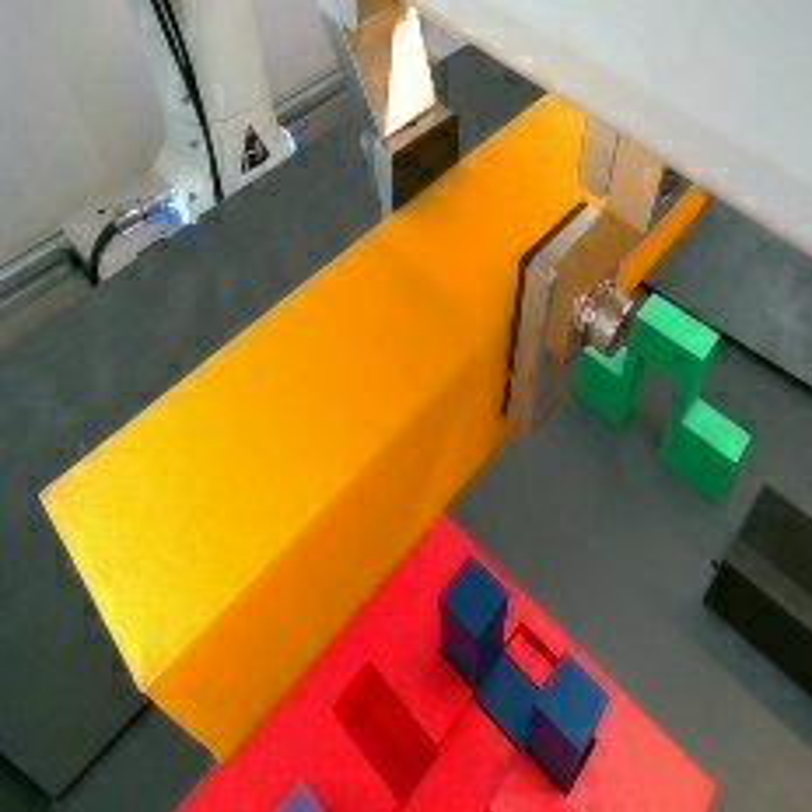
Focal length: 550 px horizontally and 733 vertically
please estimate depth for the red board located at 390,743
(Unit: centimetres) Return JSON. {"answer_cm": 37.5}
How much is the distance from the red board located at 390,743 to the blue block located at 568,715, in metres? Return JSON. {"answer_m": 0.141}
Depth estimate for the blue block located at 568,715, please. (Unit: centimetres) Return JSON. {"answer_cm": 28.8}
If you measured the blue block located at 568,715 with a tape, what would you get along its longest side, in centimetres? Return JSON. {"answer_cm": 5.3}
